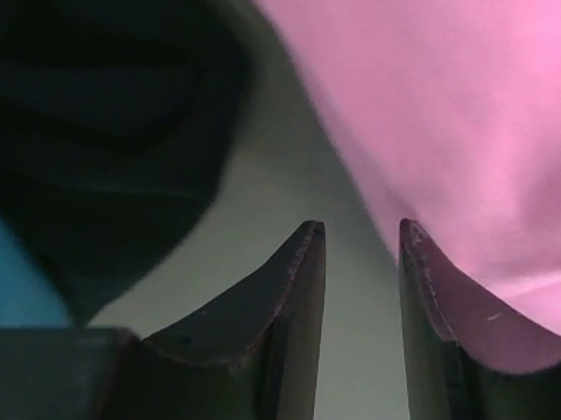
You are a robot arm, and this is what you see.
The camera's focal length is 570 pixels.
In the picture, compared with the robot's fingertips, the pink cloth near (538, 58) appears higher.
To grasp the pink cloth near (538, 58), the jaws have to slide right.
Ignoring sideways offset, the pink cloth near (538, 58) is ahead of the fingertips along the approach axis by 1.5 cm.
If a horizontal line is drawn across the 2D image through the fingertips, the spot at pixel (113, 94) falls above it.
